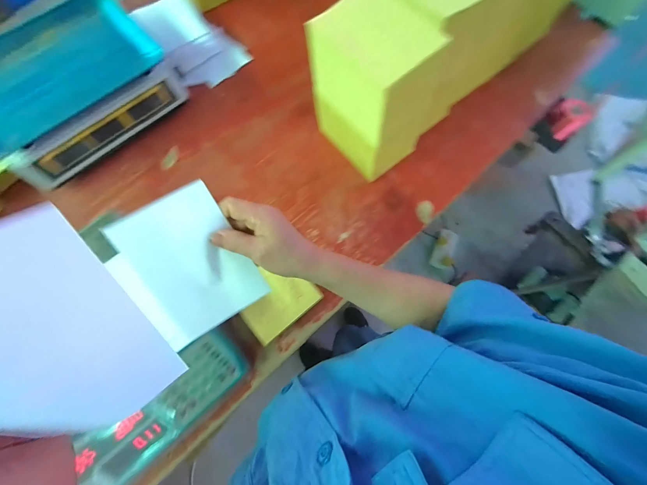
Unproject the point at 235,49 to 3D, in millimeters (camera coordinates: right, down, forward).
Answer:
(-196, -430, 607)

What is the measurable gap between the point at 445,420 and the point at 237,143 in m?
0.56

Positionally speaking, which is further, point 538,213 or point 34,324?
point 538,213

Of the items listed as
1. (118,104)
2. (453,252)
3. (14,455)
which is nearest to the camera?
(14,455)

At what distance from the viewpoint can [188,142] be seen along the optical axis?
56.7cm

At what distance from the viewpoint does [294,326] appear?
0.47 metres

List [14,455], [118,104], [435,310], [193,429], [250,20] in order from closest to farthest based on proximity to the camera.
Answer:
[14,455], [435,310], [193,429], [118,104], [250,20]

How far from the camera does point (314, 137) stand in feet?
1.83

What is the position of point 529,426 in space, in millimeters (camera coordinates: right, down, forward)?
(129, 116, 171)

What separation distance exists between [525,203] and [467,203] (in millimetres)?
340

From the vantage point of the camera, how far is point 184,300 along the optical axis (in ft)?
1.04

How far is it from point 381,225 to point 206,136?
403mm

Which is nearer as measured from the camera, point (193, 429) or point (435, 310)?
point (435, 310)

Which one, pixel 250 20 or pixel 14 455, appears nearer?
pixel 14 455

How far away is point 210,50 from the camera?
577 mm

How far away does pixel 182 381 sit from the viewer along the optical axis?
0.39m

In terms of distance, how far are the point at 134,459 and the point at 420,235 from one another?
1307mm

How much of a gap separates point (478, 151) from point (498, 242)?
1.10 m

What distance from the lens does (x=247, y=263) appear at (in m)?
0.32

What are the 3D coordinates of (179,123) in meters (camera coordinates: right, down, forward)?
(-0.306, -0.254, 0.582)

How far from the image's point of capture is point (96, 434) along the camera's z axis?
359 mm

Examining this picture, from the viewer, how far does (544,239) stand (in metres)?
1.28

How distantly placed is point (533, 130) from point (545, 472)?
5.189ft
